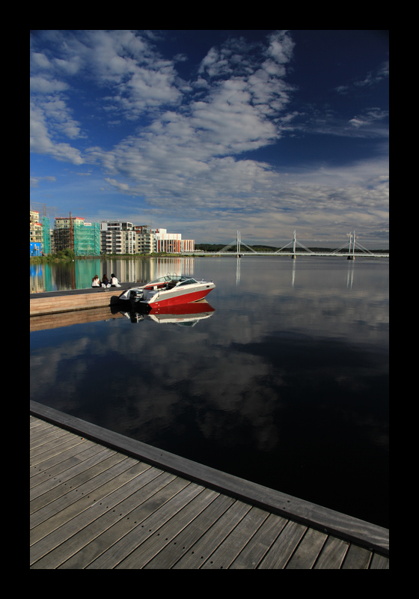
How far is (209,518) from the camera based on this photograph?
274 centimetres

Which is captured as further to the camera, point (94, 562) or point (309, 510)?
point (309, 510)

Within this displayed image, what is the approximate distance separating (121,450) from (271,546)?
191 cm

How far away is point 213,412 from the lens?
6.70 metres

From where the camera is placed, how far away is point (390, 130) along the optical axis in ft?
3.06

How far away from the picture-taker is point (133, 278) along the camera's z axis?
3894 cm

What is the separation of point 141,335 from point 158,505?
1128 cm

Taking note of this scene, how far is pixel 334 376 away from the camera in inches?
356

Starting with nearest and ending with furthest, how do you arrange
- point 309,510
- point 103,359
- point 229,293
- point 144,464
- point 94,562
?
point 94,562 → point 309,510 → point 144,464 → point 103,359 → point 229,293

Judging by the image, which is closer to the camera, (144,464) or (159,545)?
(159,545)

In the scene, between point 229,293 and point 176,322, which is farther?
point 229,293

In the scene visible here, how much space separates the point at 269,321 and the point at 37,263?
6158 cm

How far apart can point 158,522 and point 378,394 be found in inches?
268

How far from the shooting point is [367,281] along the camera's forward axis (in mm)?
41500

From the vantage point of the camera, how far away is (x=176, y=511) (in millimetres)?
2820

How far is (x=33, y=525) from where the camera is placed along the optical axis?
8.73 feet

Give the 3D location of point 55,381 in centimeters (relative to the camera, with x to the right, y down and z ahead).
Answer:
(-401, 214, 849)

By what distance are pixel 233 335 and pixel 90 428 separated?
1002 cm

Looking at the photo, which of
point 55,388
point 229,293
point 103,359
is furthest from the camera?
point 229,293

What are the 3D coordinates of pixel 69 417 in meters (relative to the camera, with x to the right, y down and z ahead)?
(-1.95, 1.63, 4.52)

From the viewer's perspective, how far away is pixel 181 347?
12.1 m

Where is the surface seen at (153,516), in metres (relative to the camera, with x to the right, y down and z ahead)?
(-0.47, 1.84, 2.76)

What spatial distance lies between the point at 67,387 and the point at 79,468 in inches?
202
